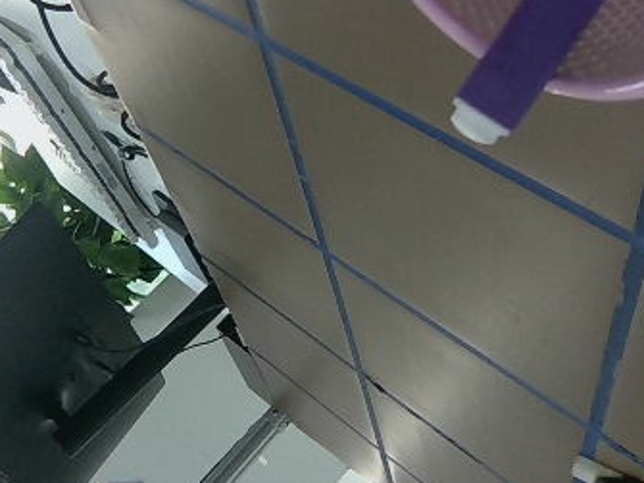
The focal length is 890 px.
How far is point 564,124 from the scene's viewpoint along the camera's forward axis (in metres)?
0.382

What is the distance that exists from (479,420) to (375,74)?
0.399 metres

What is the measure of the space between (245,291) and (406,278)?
15.41 inches

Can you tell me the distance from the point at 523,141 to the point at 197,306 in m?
0.861

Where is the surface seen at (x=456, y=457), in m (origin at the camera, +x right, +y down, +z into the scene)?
(0.132, 0.212, 0.897)

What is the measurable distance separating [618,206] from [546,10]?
23.6cm

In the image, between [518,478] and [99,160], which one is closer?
[518,478]

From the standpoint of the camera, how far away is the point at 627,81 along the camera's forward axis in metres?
0.187

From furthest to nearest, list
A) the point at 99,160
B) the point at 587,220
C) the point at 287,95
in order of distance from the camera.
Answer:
the point at 99,160, the point at 287,95, the point at 587,220

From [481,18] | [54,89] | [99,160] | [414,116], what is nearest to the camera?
[481,18]

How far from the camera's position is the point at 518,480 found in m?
0.808

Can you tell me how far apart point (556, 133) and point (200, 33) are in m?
0.269

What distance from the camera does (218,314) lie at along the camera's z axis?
1.226 meters

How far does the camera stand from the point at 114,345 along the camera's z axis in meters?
1.282

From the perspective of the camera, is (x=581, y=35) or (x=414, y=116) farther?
(x=414, y=116)

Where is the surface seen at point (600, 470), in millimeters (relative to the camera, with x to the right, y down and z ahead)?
(195, 160, 642)

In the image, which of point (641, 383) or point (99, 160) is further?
point (99, 160)

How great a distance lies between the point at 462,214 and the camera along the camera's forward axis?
508 millimetres

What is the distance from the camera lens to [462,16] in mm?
213

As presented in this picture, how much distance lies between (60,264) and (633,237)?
2.856 ft

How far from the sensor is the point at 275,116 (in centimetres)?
58.4

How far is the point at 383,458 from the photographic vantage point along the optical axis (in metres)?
1.149

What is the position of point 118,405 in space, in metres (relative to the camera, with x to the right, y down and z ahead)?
(-0.272, 0.218, 1.196)
